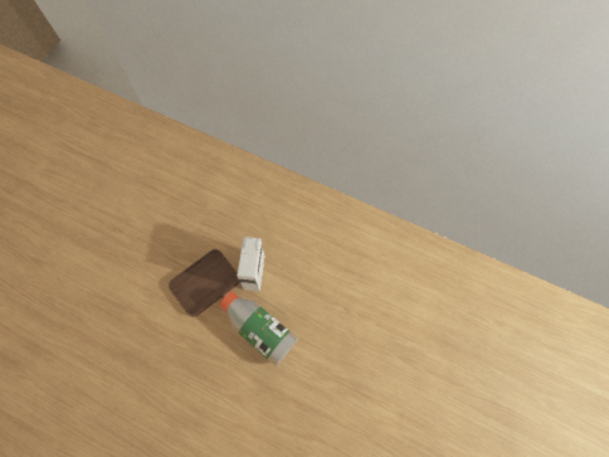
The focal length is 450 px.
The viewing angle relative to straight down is 20°.
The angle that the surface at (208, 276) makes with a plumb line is 90°.
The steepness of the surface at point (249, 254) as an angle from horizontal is 0°.
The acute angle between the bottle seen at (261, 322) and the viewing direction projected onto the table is 54°.
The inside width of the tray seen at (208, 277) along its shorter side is 0.07 meters.
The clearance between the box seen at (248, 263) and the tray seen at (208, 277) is 0.01 meters.
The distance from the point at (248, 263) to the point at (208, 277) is 0.12 meters.
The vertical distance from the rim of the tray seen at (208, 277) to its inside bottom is 0.01 meters.
